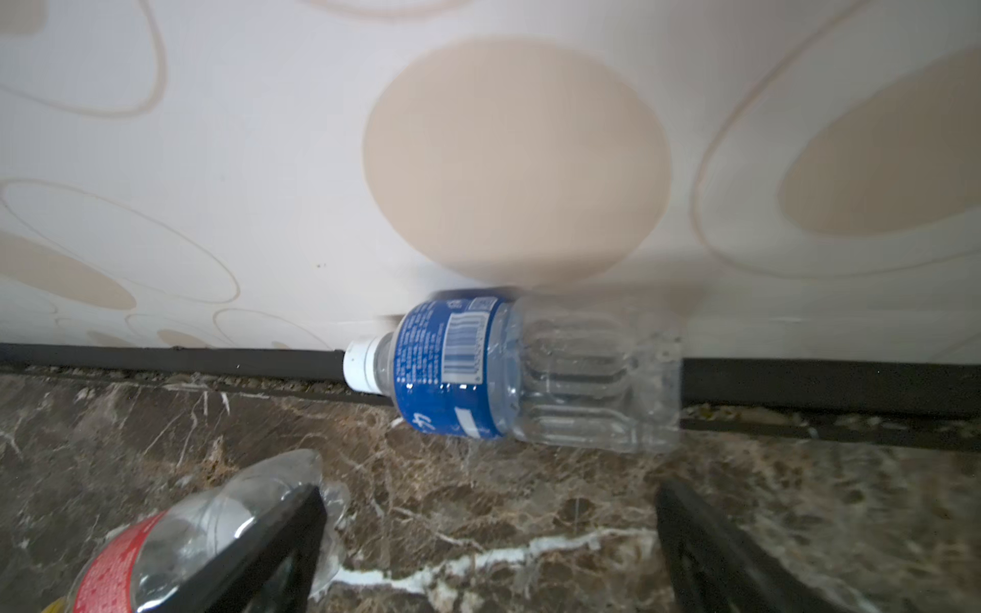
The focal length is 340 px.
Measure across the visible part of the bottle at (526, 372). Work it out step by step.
True size ≈ 15.6 cm
Opposite edges: (343, 370), (679, 375)
Size in pixels = √((679 − 343)² + (375 − 370)²) = 336 px
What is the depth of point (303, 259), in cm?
17.8
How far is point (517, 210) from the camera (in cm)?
12.4
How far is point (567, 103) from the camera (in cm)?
8.8
